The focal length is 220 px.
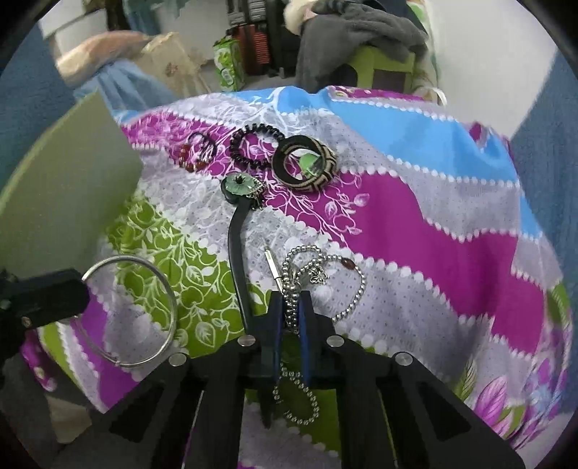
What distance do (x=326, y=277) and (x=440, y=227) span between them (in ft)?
0.335

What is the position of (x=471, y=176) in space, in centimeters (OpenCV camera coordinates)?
(16.0, -5.5, 13.7)

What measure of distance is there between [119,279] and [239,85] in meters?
1.426

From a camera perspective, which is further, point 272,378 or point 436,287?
point 436,287

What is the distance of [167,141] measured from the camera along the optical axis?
0.646 feet

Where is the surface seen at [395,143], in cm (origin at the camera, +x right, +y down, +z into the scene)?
(10.1, -9.2, 17.7)

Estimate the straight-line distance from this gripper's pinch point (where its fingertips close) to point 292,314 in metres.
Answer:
0.014

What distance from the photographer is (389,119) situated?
0.590 ft

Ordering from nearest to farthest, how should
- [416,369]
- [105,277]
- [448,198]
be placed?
[416,369]
[105,277]
[448,198]

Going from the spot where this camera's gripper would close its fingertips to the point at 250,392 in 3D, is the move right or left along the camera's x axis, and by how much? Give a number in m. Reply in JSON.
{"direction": "left", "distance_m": 0.022}

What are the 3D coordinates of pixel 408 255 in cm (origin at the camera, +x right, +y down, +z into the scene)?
(7.3, 0.9, 12.0)

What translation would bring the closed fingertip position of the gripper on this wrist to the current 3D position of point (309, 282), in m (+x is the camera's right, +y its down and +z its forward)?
(0.013, -0.011, 0.003)

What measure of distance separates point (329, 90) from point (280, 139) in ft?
0.333

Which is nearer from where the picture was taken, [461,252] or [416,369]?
[416,369]

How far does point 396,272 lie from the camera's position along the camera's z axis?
0.117 m

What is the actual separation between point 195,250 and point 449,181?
8.56 inches

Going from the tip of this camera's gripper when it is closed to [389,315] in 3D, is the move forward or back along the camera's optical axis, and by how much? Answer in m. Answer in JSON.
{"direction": "back", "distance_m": 0.018}

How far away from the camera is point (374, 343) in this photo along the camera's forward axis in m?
0.107

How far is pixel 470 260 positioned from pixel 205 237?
0.643 feet

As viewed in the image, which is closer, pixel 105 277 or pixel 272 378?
pixel 272 378

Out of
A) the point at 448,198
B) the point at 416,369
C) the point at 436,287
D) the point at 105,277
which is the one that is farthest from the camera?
the point at 448,198

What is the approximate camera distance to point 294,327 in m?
0.114

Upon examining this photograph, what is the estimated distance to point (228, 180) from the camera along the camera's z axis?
0.157m

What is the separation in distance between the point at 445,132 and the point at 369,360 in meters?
0.209

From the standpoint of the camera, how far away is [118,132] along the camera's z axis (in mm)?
138

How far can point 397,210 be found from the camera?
136mm

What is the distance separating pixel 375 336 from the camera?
0.358 ft
